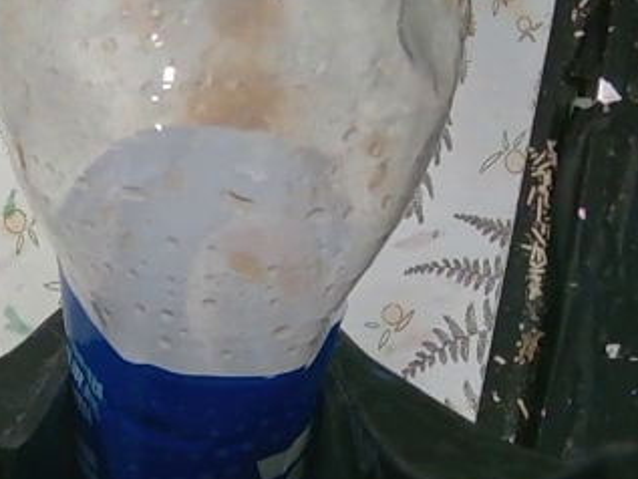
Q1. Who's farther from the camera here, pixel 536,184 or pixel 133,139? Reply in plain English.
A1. Of the pair pixel 536,184 and pixel 133,139, the one farther out is pixel 536,184.

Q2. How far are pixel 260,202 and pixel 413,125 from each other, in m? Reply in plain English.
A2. From pixel 260,202 to pixel 413,125 it is 0.019 metres.

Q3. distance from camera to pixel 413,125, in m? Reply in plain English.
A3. The camera sees pixel 413,125 at a depth of 0.084 metres.

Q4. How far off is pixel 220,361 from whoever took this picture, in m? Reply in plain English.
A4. In camera coordinates, pixel 220,361 has a depth of 0.083 metres.

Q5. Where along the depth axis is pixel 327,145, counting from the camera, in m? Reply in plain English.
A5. The distance between the lens and pixel 327,145 is 0.077 metres.

